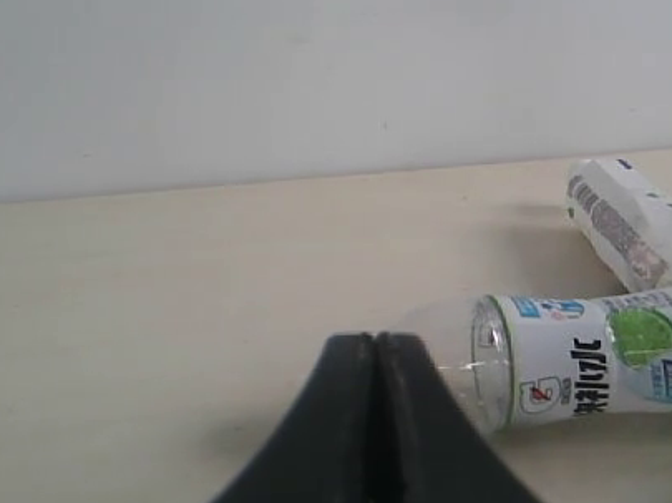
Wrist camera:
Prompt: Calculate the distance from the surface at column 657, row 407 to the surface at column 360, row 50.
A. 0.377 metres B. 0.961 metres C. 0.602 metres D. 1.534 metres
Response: A. 0.377 metres

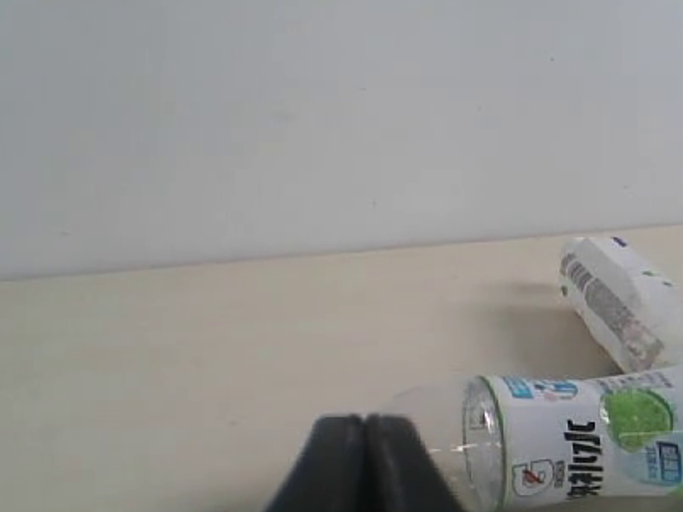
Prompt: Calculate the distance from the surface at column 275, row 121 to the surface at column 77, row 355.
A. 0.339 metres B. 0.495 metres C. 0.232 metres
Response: C. 0.232 metres

